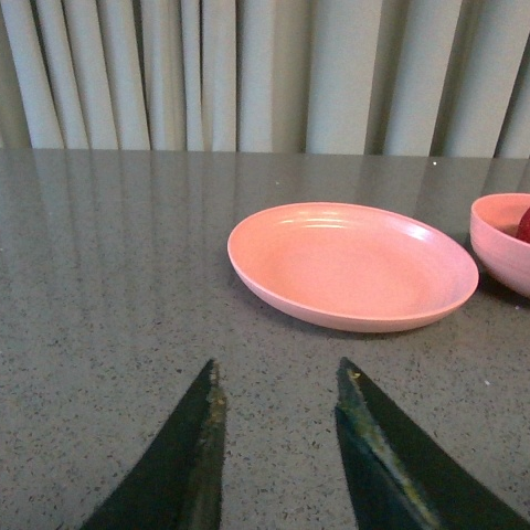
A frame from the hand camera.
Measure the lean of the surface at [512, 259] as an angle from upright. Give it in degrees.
17
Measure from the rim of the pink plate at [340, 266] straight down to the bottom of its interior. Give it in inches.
0.9
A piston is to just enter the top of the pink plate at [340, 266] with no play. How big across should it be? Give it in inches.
7.4
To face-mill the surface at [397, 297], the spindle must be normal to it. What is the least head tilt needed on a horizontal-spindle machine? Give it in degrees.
88
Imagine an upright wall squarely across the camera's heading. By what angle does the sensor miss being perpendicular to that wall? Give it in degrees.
61
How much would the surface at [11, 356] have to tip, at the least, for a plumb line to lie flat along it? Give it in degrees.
90
